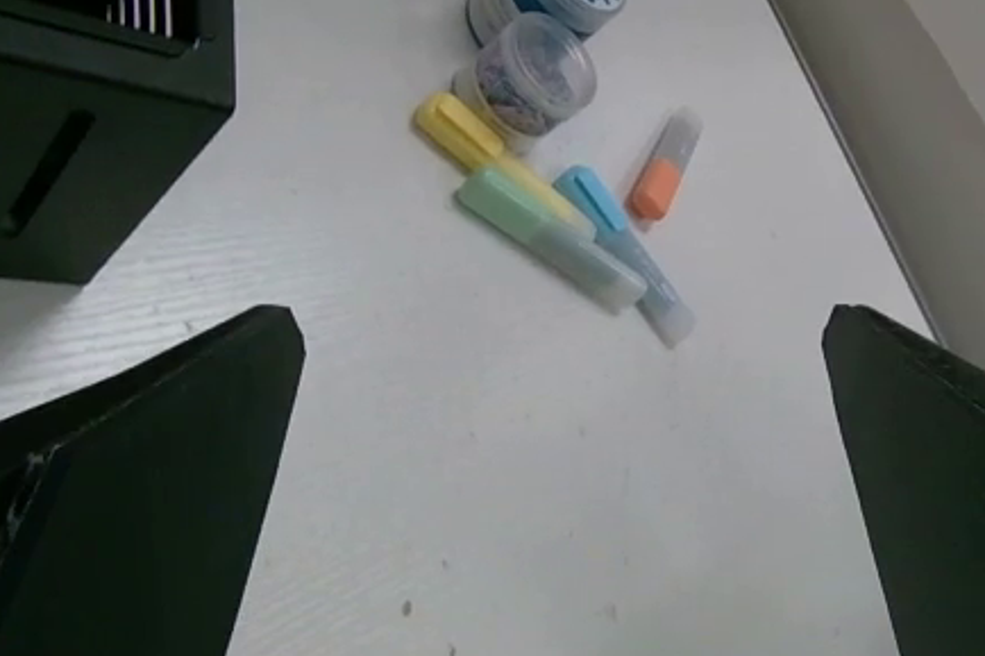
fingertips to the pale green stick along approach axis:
20.7cm
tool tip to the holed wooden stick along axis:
not in view
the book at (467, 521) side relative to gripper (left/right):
not in this picture
